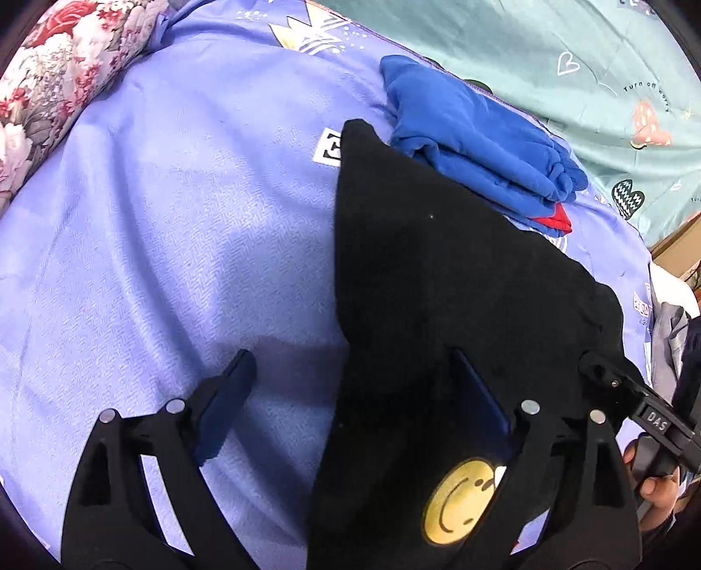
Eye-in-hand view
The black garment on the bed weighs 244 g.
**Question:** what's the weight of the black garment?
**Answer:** The black garment weighs 244 g.

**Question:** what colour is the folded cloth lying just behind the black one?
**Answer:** Blue, with a bit of red

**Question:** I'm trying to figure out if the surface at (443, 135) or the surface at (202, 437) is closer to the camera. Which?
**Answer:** surface at (202, 437)

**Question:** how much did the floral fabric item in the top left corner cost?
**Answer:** I can't tell its price from a photo.

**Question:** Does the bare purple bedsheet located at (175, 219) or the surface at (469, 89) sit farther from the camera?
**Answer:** surface at (469, 89)

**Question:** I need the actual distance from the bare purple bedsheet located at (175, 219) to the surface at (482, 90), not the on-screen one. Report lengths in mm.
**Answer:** 400

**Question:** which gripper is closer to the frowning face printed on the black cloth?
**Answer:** The face printed on the black cloth is smiling, not frowning, and the right gripper is the one by it.

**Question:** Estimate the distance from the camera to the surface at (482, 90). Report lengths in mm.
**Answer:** 280

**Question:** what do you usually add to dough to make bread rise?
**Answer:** Yeast

